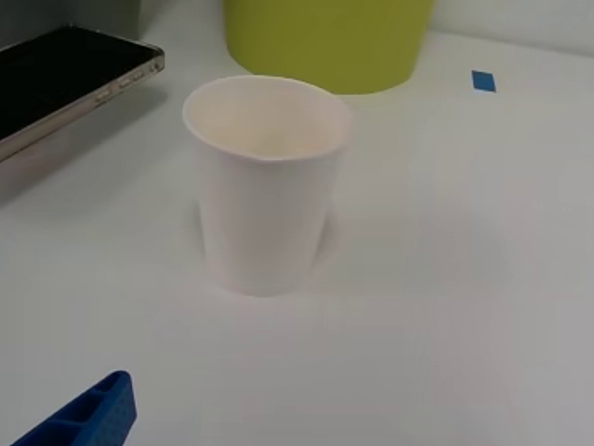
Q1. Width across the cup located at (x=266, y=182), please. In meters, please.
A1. Approximately 0.057 meters

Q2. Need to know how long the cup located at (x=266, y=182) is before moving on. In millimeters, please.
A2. Approximately 100 millimeters

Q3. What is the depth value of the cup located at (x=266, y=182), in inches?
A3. Approximately 9.9 inches

